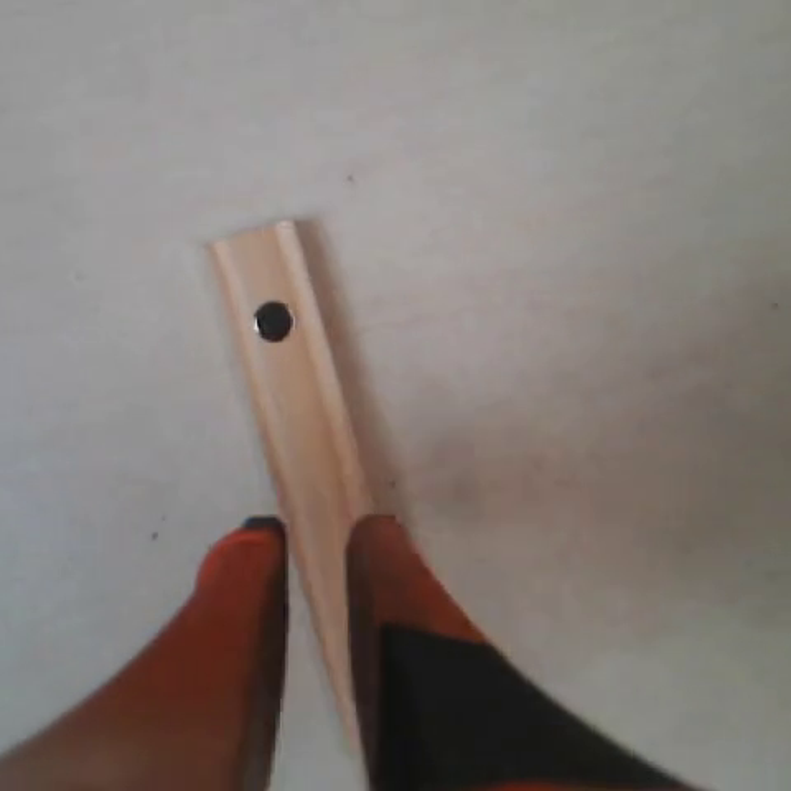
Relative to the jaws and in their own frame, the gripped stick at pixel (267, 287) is 0.4 inches left, 1.3 inches up and 1.6 inches forward.
